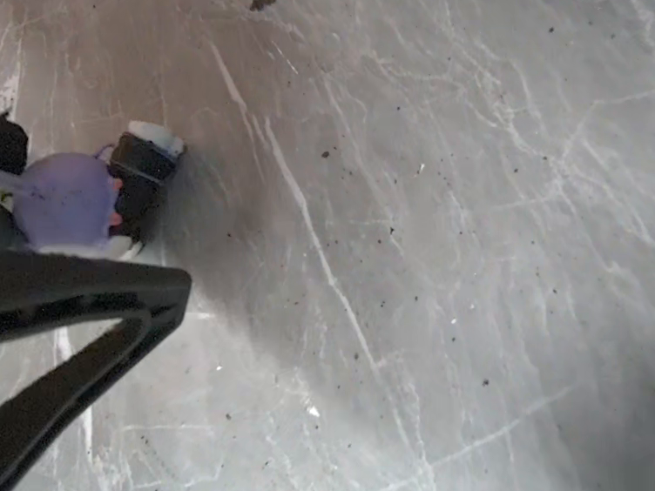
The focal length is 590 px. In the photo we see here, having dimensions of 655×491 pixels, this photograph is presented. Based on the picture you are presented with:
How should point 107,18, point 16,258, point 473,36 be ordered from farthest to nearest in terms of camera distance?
point 107,18
point 473,36
point 16,258

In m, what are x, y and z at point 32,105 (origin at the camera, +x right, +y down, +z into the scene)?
(-0.120, -0.055, 0.263)

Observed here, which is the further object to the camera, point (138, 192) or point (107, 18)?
point (107, 18)

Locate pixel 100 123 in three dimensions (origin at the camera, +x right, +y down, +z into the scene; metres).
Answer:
(-0.084, -0.045, 0.238)

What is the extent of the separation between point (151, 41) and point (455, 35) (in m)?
0.12

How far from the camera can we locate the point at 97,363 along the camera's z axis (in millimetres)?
137

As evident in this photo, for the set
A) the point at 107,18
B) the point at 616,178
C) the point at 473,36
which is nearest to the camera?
the point at 616,178

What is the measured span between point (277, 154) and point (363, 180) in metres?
0.03

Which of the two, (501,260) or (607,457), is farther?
(501,260)

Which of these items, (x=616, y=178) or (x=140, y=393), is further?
(x=140, y=393)

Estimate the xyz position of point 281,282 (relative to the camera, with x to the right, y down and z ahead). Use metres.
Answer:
(-0.012, 0.010, 0.180)

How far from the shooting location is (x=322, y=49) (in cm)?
18.7

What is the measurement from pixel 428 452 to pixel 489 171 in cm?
6.9

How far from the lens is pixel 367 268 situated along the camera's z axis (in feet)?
0.54

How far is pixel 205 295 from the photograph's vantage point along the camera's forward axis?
0.641ft

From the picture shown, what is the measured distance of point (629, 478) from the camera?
12.2 centimetres

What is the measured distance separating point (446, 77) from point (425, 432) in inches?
3.56

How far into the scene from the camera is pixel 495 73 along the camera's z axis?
0.15 m

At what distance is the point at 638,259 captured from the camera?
127mm

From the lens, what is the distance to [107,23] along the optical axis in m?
0.25

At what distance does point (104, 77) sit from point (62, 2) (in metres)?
0.05

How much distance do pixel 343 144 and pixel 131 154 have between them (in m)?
0.07

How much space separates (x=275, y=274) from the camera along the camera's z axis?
0.18 metres
